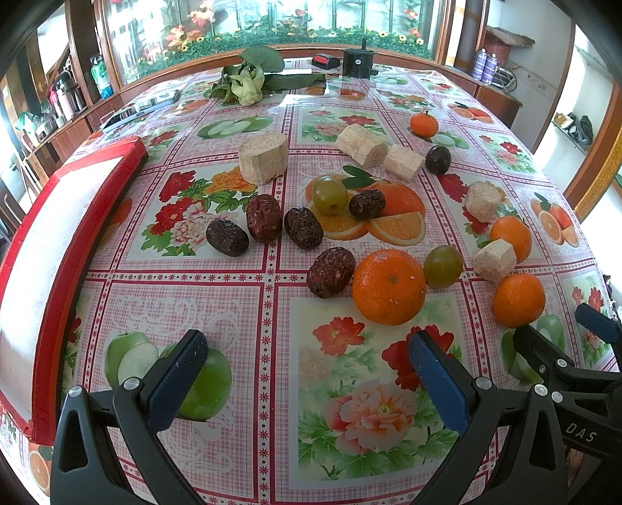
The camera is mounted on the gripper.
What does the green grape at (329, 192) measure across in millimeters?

around 22mm

